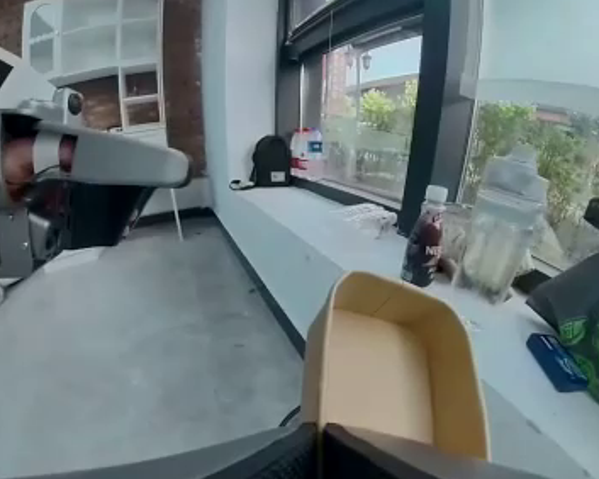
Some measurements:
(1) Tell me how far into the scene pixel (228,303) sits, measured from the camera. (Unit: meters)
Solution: 0.993 meters
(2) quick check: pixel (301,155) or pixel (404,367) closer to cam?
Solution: pixel (404,367)
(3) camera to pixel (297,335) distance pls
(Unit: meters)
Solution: 0.760 meters
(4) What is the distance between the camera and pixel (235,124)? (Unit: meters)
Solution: 1.193 meters
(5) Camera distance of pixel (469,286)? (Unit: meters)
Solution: 0.392 meters
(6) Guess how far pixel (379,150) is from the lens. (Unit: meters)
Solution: 0.884 meters
